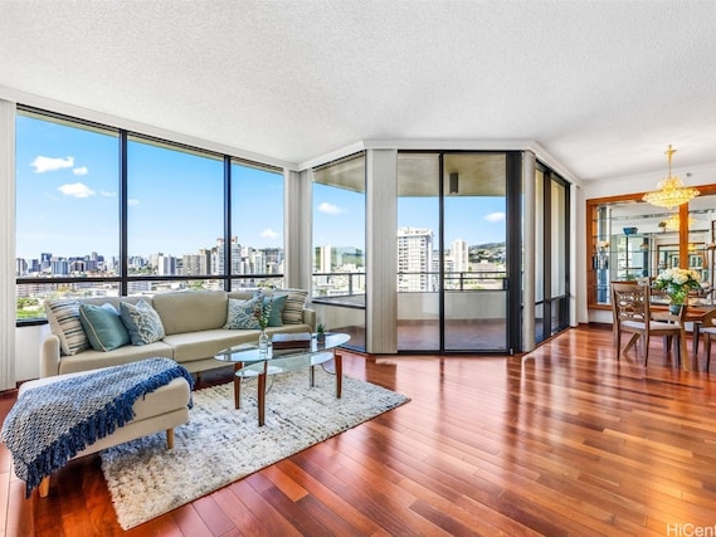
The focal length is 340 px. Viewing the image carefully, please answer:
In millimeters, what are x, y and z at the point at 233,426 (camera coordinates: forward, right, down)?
(2499, -897, 1148)

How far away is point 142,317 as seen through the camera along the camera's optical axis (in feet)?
11.0

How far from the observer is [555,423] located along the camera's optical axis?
250 centimetres

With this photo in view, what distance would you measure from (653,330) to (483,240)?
2201 millimetres

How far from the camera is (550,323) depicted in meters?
5.47

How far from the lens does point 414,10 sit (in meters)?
2.13

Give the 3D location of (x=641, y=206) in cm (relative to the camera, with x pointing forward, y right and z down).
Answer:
(622, 528, -115)

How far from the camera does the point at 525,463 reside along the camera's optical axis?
6.55 ft

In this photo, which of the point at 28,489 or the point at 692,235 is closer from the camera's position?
the point at 28,489

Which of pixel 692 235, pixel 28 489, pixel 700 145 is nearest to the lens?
pixel 28 489

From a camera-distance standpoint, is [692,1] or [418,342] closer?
[692,1]

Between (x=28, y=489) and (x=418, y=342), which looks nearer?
(x=28, y=489)

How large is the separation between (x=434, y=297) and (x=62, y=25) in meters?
4.29

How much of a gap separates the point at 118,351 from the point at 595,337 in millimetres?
6379

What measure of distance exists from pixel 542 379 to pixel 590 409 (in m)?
0.74

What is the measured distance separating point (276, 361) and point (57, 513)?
1.44 metres

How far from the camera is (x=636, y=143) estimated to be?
4.41 metres

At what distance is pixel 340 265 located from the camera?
5260 mm

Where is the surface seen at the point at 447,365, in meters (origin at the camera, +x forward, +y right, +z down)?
(4.00, 1.06, 1.14)

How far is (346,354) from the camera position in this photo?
468 cm

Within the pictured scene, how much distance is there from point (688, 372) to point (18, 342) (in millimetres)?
6925

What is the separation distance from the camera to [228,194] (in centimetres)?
502

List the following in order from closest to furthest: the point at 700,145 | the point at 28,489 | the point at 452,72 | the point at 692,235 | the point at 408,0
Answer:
1. the point at 28,489
2. the point at 408,0
3. the point at 452,72
4. the point at 700,145
5. the point at 692,235
